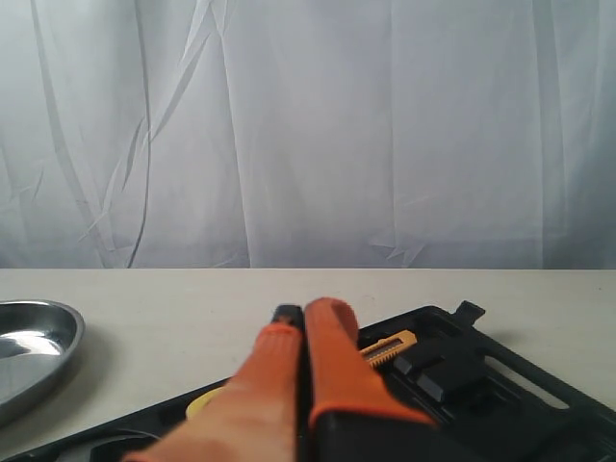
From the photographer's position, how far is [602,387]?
1.404 feet

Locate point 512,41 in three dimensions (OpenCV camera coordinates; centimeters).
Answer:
(26.3, -21.7, 61.2)

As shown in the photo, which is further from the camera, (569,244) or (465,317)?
(569,244)

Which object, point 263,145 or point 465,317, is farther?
point 263,145

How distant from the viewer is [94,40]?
2.175 feet

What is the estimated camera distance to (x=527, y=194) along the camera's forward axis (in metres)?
0.687

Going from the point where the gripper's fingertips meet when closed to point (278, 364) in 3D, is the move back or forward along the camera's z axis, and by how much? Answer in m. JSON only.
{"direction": "back", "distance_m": 0.034}

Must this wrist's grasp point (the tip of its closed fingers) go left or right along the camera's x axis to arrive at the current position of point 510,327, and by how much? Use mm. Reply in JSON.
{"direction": "right", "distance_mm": 225}

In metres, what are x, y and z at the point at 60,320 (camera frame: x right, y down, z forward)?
(-0.282, 0.125, 0.548)

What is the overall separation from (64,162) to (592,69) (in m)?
0.763

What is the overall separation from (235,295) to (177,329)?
0.320 ft

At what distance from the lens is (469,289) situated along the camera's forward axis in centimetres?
61.8

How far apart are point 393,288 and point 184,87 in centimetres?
40.5

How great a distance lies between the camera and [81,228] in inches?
31.29

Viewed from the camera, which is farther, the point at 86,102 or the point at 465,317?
the point at 86,102

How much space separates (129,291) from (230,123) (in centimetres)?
28.0

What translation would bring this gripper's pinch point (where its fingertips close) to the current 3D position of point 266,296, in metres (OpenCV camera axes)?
(-0.054, 0.082, 0.515)

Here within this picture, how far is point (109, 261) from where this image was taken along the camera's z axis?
0.811m

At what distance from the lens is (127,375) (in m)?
0.492

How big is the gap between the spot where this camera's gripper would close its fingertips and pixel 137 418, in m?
0.332

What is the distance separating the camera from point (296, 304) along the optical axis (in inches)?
23.86

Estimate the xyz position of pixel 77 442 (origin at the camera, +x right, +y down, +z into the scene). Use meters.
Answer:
(-0.177, 0.178, 0.371)

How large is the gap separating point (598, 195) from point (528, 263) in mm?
134

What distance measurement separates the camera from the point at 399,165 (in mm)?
694

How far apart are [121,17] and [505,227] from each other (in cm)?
61.9
